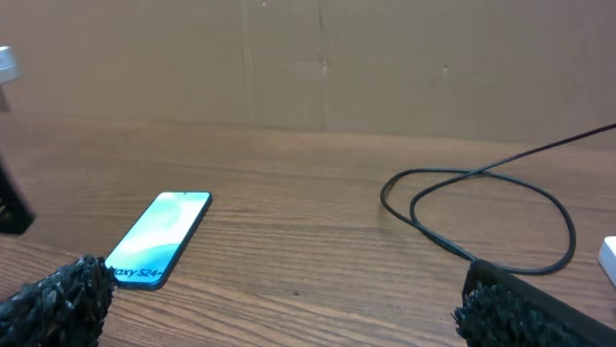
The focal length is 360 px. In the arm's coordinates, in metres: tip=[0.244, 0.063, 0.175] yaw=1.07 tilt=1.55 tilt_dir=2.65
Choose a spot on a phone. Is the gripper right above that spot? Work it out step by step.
Phone: at (142, 259)
Where the gripper would land: below the image
Offset right in the image: about -0.166 m
Offset up in the image: about 0.211 m
Image right, in the arm's axes = (cos(yaw), sin(yaw)) = (cos(1.07), sin(1.07)) = (0.480, 0.877)
Image up, in the arm's axes = (-sin(yaw), cos(yaw)) = (-0.877, 0.480)
Move = offset right * image right + offset up * image up = -0.166 * (0.480, 0.877) + 0.211 * (-0.877, 0.480) = (-0.265, -0.044) m
Goal = tip + move = (0.244, 0.063) + (-0.265, -0.044) = (-0.021, 0.019) m
Length of the move = sqrt((-0.265)^2 + (-0.044)^2) = 0.269 m
Lined up (within 0.02 m)? 0.269 >= 0.02, so no
